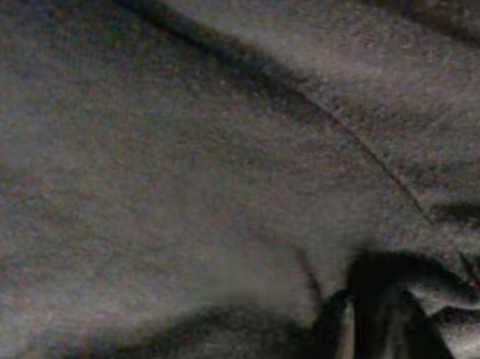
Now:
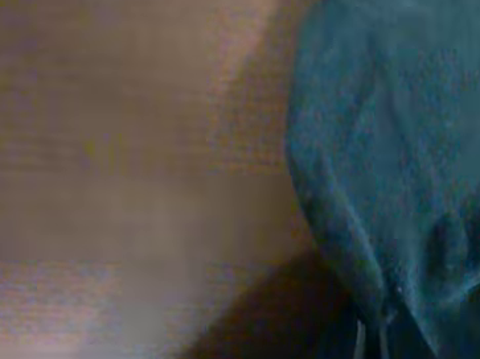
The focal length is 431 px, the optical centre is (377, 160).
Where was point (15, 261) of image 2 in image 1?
out of view
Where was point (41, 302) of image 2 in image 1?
out of view
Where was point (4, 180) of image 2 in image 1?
out of view
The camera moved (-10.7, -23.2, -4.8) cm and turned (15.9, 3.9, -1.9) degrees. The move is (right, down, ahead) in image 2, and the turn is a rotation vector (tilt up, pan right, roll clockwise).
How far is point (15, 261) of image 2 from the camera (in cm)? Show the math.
Same point in image 1: out of view, so can't triangulate
Depth by eye ≈ 10.4 cm
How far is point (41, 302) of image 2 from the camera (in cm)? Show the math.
Same point in image 1: out of view, so can't triangulate
Depth by eye ≈ 10.5 cm
